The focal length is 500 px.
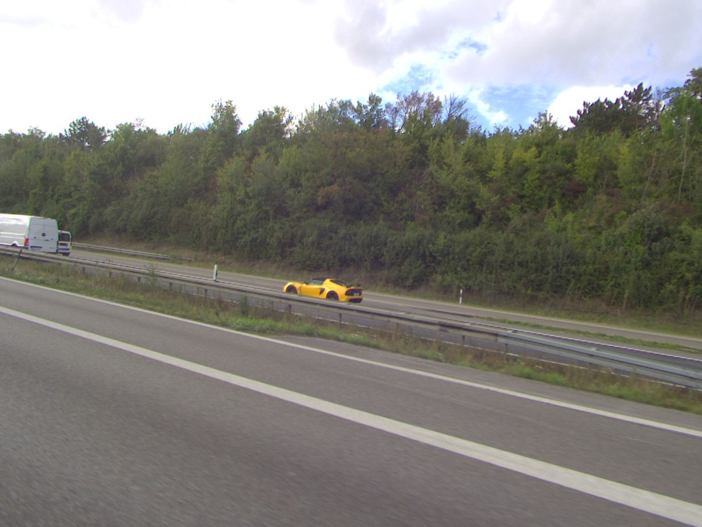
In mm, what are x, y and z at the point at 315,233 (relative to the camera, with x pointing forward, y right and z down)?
(42009, -3040, -2464)

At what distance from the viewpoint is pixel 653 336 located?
24559mm

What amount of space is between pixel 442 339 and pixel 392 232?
2911 cm

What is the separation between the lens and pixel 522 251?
118 feet

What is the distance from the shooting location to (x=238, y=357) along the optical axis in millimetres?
8120

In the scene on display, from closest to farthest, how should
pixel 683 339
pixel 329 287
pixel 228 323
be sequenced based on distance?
pixel 228 323 → pixel 329 287 → pixel 683 339

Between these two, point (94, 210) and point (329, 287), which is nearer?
point (329, 287)

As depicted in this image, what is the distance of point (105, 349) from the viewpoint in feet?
23.5

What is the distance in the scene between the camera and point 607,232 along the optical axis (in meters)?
36.6

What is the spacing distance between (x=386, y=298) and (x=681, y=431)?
23839mm

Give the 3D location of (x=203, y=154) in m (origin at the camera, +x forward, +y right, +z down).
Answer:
(60.62, -17.93, -12.67)

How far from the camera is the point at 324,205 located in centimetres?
4805

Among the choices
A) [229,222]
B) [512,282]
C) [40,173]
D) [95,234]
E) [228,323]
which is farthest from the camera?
[40,173]

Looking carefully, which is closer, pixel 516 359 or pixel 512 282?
pixel 516 359

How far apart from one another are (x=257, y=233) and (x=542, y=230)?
2457cm

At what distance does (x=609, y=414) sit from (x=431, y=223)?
34236mm

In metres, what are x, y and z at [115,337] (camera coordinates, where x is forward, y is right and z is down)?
(8.29, -3.95, 1.20)

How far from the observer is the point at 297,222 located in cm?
4573

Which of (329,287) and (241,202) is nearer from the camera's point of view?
(329,287)

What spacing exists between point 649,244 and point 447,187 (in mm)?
16053

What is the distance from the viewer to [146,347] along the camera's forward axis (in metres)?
7.84

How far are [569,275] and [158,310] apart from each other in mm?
28824

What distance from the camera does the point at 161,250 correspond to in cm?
5004
